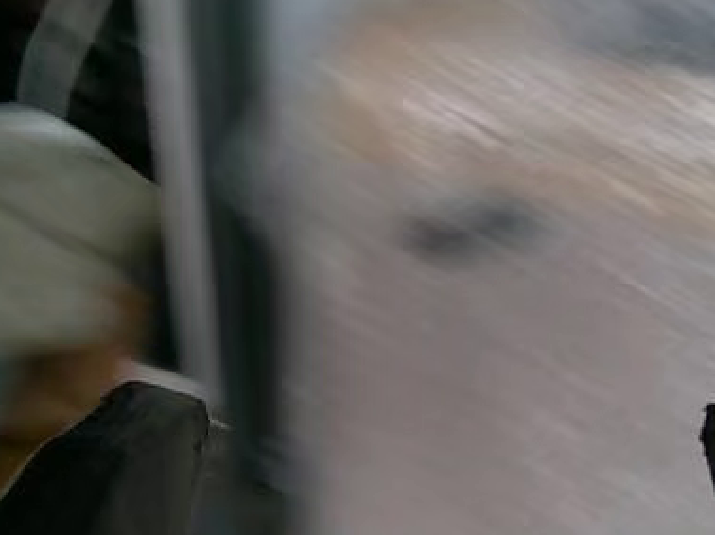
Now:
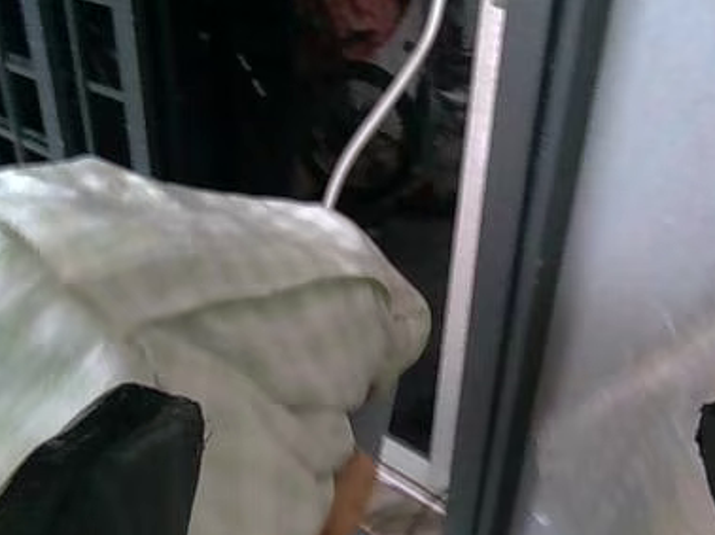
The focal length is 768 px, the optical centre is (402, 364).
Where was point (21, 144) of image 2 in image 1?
out of view
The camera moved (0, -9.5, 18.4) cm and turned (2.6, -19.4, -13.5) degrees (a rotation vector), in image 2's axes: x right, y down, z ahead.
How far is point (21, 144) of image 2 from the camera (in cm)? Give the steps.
In image 1: out of view, so can't triangulate
Estimated depth ≈ 140.1 cm
